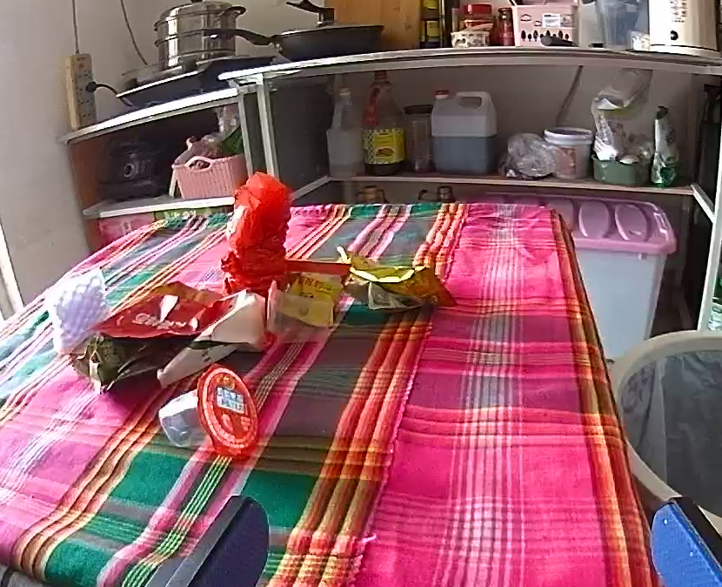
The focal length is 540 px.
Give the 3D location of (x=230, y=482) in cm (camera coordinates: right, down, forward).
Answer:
(-6.7, 9.0, 24.9)

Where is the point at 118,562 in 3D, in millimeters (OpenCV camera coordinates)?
(-110, 109, 194)

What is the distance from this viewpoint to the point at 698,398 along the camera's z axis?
39.2cm

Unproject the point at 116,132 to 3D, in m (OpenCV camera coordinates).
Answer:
(-0.790, -0.521, 1.531)

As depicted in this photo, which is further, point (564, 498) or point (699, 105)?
point (699, 105)

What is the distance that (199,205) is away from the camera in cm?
135.3

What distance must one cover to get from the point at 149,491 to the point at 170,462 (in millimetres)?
22

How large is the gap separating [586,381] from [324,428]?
15.1 cm

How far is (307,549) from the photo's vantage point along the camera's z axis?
0.657 feet

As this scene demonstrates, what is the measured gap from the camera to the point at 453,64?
1110mm

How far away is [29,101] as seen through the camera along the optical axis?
4.188ft

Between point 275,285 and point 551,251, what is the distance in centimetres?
26.5

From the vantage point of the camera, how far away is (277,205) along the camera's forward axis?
14.16 inches

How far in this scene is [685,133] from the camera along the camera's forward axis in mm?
1191

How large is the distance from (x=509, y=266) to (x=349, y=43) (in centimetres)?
98.6

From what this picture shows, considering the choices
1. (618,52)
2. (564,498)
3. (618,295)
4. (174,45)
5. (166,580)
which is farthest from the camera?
(174,45)

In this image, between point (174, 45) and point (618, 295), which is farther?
point (174, 45)

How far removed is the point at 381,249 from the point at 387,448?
29.8 cm

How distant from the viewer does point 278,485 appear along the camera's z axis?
0.243 metres

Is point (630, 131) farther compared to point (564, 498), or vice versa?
point (630, 131)

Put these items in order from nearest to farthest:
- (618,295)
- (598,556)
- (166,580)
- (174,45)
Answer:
(166,580) → (598,556) → (618,295) → (174,45)

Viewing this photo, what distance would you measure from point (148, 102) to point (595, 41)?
1138 millimetres

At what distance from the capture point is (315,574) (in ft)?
0.607
